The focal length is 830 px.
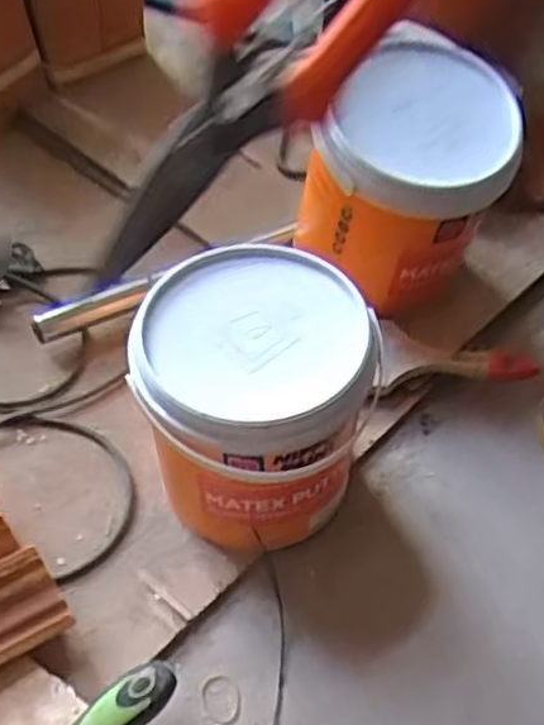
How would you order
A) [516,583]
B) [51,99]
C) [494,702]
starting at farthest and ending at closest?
[51,99], [516,583], [494,702]

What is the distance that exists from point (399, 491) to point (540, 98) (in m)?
0.461

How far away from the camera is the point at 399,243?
0.652m

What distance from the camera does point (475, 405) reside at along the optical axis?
703 mm

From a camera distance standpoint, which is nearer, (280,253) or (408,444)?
(280,253)

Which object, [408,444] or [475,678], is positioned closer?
[475,678]

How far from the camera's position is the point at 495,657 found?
56.4cm

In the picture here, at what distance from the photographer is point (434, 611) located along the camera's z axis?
588 millimetres

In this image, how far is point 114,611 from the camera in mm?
580

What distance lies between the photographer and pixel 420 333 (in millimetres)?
782

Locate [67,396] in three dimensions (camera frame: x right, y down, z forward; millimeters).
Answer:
(-171, 32, 702)

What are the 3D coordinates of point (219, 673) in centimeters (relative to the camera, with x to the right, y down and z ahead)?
(-3.7, 21.9, 55.5)

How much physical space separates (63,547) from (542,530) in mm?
368

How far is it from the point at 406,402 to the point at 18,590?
34.3cm

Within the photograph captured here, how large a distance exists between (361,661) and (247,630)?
84 mm

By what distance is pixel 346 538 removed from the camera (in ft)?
2.046

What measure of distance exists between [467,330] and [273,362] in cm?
32.6

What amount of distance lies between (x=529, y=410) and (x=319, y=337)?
25.6 centimetres

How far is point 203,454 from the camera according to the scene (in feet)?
1.641

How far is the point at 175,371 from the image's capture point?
0.514 m

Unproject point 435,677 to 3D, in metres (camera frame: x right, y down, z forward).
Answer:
(0.116, 0.223, 0.556)

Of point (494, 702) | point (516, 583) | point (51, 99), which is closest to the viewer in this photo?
point (494, 702)

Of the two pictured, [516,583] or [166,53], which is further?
[166,53]
